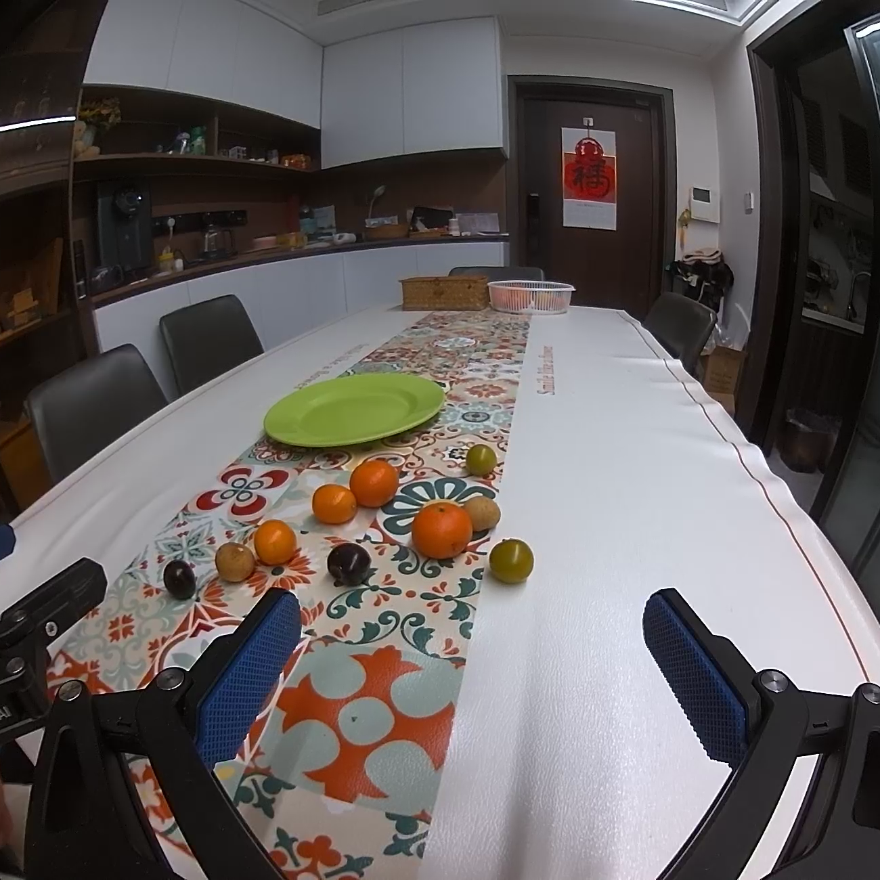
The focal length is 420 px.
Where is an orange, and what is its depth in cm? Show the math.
Position in the image: (441, 530)
Opposite edges: (411, 530), (472, 530)
Apparent span = 472 − 411 = 61 px
Actual span ≈ 4.0 cm
Depth = focal length × actual span ÷ apparent span = 420 × 4.0 ÷ 61 = 27.5 cm
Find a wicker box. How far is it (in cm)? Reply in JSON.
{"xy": [445, 292], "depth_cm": 116.2}
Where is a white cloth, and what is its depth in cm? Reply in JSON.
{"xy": [577, 768], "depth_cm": 15.0}
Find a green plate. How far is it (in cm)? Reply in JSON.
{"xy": [344, 411], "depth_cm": 50.0}
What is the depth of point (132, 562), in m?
0.259
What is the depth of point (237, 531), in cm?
30.3
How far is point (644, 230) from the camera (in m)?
2.101
